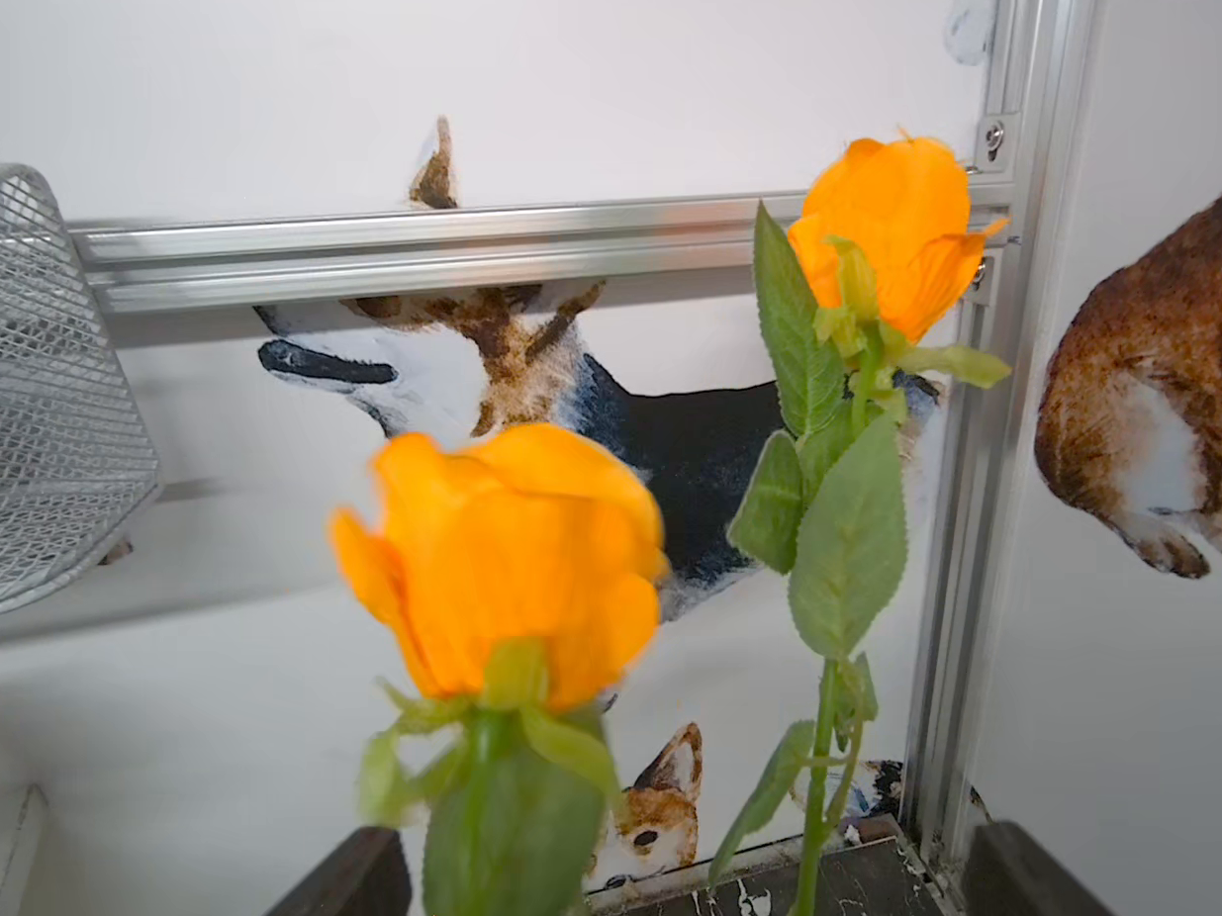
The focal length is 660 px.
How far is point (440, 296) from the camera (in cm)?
32.8
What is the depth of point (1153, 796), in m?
0.342
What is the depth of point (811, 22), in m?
0.319
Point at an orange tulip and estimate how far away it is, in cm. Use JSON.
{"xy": [885, 200], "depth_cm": 19.0}
